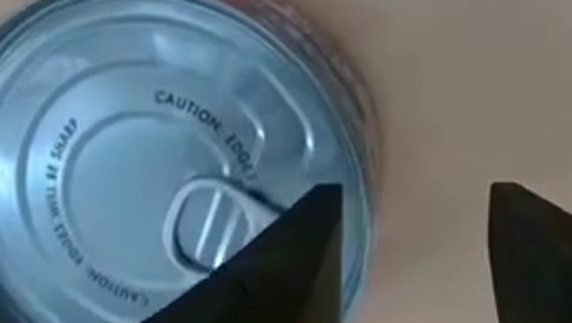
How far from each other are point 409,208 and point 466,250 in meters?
0.016

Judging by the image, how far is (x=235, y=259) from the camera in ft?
0.253

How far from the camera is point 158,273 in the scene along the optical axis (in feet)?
0.460

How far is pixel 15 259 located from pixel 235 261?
0.087 meters

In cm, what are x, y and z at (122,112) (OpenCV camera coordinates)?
(-3.0, -0.9, 12.9)

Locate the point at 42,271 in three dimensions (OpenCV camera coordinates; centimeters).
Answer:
(-5.0, 2.2, 14.5)

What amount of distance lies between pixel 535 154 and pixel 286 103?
0.194ft

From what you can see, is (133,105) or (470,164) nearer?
(133,105)

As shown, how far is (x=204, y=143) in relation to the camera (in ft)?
0.421

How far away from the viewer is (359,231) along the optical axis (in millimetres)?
128

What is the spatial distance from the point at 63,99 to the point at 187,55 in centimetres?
2.7

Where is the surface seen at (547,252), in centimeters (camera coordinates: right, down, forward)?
(3.1, 1.1, 8.0)

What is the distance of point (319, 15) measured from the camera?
0.476ft

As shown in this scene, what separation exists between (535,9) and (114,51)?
0.084m

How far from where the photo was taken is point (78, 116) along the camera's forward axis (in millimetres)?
132

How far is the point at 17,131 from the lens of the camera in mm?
135

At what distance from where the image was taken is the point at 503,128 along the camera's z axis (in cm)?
14.4

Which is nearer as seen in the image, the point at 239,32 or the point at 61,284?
the point at 239,32

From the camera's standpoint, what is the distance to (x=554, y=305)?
0.079 metres

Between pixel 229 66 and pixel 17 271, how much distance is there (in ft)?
0.216
